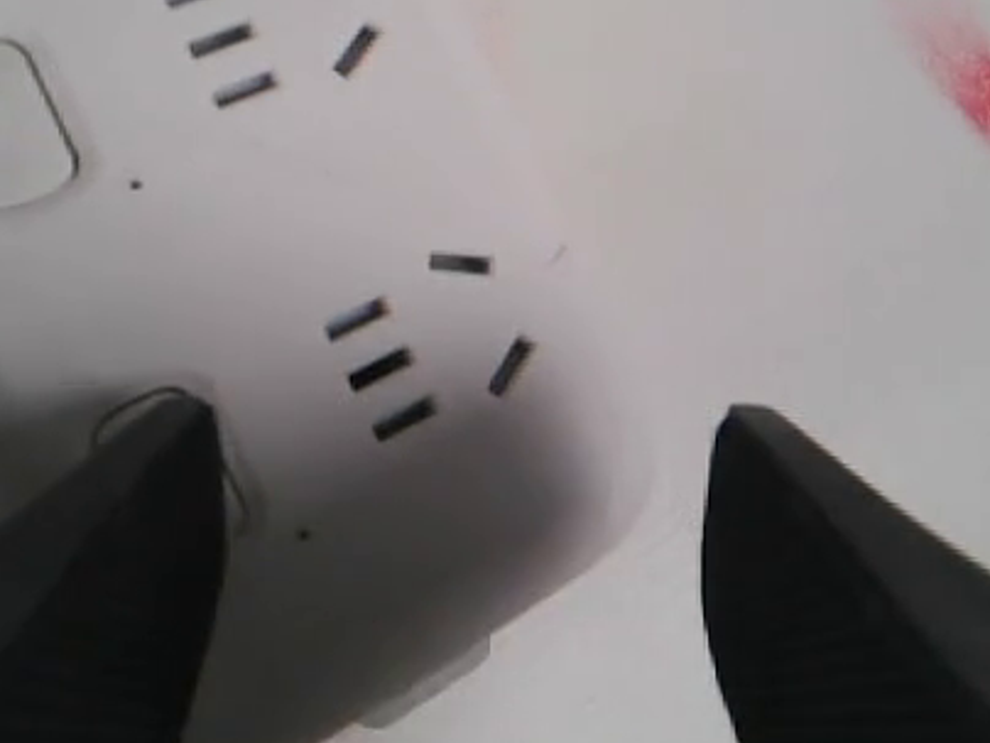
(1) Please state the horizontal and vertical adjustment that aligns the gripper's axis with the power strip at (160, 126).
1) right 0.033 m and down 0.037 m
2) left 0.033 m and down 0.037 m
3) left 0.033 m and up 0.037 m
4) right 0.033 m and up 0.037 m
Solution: 3
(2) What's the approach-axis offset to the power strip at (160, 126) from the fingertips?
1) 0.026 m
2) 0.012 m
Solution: 1
